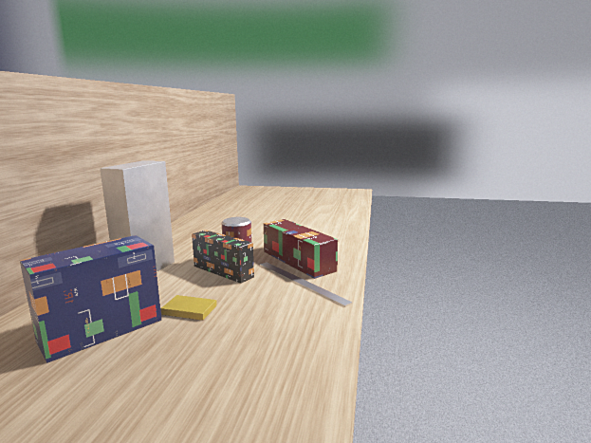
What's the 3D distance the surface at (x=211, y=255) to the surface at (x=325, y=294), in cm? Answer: 29.2
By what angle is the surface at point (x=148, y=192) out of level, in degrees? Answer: 90
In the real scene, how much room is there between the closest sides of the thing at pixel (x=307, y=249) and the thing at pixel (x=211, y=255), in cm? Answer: 10.7
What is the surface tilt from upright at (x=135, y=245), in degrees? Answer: 88
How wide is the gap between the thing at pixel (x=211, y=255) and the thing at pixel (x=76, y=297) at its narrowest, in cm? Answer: 19.1
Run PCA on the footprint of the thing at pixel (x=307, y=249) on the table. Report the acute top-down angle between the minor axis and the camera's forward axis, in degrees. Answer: 54
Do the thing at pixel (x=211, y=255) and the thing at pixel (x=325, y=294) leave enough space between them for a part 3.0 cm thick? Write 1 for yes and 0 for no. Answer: 1
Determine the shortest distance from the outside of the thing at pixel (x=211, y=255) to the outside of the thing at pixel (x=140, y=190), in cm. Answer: 6.6
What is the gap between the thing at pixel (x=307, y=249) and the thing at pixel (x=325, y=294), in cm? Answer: 2.6
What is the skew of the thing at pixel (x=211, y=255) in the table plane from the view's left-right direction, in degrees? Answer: 38
